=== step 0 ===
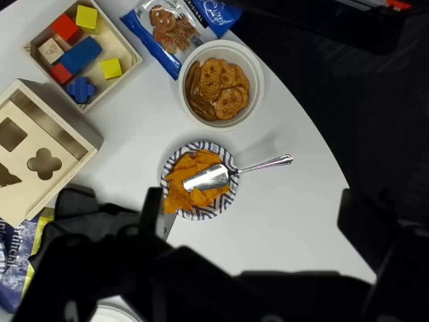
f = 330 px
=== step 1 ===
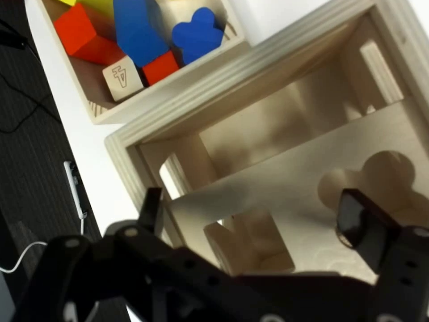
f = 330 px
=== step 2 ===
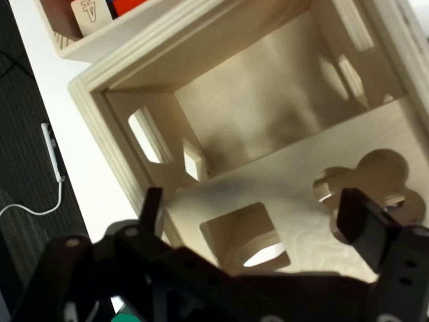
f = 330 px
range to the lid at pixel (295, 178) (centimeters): 15.4
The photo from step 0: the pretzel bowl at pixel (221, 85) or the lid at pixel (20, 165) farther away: pretzel bowl
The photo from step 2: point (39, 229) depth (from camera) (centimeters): 124.9
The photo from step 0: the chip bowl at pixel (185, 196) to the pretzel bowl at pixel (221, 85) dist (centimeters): 21.0
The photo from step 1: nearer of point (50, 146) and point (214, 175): point (214, 175)
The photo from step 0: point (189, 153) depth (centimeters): 59.3
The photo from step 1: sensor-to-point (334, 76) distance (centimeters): 25.1
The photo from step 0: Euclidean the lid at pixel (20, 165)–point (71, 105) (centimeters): 14.6
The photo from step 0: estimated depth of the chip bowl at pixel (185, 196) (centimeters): 60.5
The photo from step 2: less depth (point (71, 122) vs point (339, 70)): point (339, 70)
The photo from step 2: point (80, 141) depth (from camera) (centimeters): 31.8
